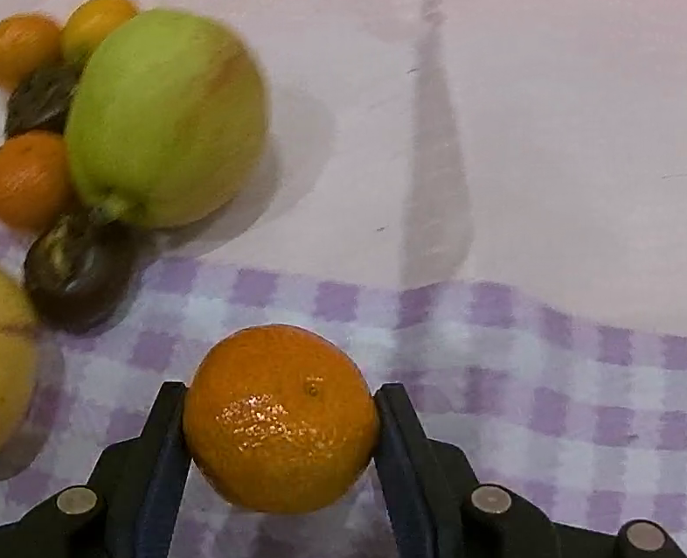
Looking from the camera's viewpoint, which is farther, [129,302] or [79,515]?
[129,302]

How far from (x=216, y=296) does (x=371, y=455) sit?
80 mm

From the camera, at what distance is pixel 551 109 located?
0.653 ft

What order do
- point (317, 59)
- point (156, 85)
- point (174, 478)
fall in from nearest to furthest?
1. point (174, 478)
2. point (156, 85)
3. point (317, 59)

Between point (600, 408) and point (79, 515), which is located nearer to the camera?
point (79, 515)

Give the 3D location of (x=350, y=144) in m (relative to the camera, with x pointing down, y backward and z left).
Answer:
(-0.048, -0.191, -0.003)

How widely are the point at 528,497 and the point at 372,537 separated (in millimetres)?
43

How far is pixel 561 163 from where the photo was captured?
187 mm

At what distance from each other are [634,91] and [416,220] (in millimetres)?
131

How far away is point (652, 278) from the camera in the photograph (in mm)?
167

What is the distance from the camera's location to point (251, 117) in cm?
14.8

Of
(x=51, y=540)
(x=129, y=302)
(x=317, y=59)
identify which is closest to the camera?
(x=51, y=540)

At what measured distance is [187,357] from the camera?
15.6cm

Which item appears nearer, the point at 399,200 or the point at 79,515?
the point at 79,515

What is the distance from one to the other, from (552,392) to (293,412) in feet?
0.274

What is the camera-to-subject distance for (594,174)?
185 mm

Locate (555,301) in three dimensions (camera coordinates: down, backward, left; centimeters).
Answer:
(0.7, -16.3, -6.8)

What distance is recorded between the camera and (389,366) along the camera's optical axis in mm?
155

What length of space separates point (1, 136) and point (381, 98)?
165mm

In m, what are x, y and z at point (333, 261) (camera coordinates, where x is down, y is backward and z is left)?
(-0.006, -0.170, 0.003)

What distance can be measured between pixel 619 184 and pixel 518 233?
52mm

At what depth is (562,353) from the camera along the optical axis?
5.91 inches

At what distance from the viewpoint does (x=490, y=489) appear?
0.270 ft
